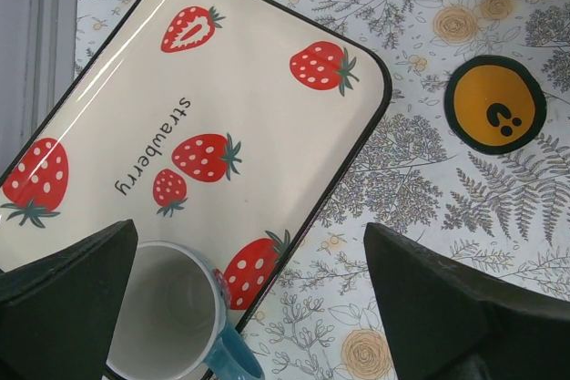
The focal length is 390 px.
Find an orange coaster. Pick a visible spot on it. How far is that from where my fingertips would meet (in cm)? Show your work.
Where the fingertips would meet: pixel (248, 231), depth ≈ 14.9 cm
Orange coaster: pixel (494, 102), depth ≈ 33.9 cm
Forward = object depth - fingertip depth = 33.9 - 14.9 = 19.0 cm
Right of the fingertips ≈ 21.2 cm
Down from the fingertips ≈ -8.8 cm
Total distance = sqrt(forward^2 + right^2 + down^2) = sqrt(19.0^2 + 21.2^2 + (-8.8)^2) = 29.8 cm
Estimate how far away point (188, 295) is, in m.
0.312
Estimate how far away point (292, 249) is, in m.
0.324
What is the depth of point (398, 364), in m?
0.115
